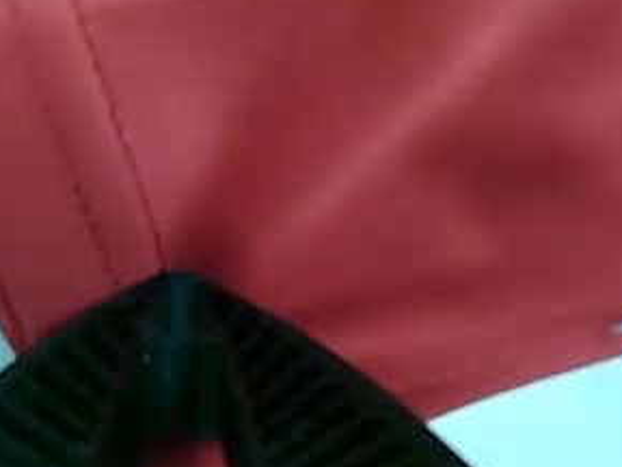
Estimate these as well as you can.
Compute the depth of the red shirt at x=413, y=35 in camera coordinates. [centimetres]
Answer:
12.8 centimetres
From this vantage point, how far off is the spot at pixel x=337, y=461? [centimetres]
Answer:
9.6 centimetres
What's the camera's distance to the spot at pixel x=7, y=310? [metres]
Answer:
0.126 metres
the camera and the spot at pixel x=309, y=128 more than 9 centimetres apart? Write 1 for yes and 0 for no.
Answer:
1
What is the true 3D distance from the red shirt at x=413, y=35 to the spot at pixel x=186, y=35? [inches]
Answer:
1.2 inches
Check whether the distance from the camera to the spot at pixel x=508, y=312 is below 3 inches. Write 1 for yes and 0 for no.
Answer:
0
